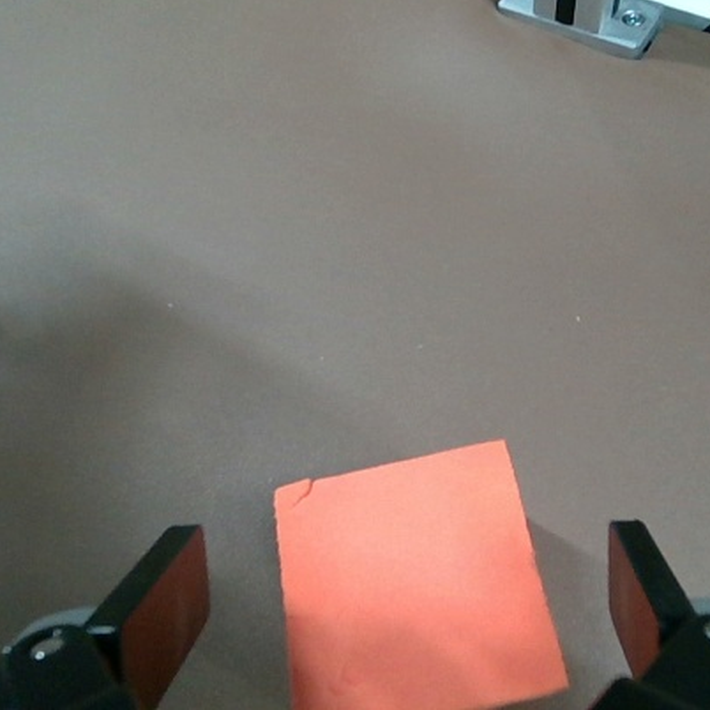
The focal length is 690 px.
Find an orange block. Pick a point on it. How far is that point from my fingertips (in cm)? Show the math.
Where the fingertips would meet: pixel (409, 537), depth ~ 16.4 cm
Orange block: pixel (417, 608), depth ~ 16.1 cm
Forward = object depth - fingertip depth = 16.1 - 16.4 = -0.3 cm
Right of the fingertips ~ 0.2 cm
Down from the fingertips ~ 1.6 cm
Total distance = sqrt(forward**2 + right**2 + down**2) = sqrt((-0.3)**2 + 0.2**2 + 1.6**2) = 1.6 cm
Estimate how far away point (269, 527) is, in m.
0.231
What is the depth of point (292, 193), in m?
0.310
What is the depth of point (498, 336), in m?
0.265
